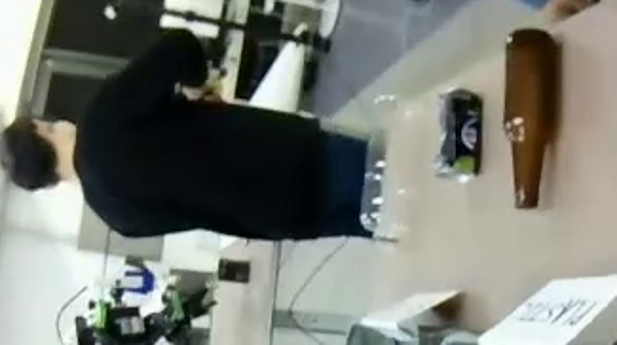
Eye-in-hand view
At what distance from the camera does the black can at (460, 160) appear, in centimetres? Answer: 85.1
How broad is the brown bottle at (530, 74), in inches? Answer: 2.0
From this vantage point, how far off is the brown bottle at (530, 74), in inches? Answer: 27.3
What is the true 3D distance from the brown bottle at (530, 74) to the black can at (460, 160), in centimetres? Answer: 18.1
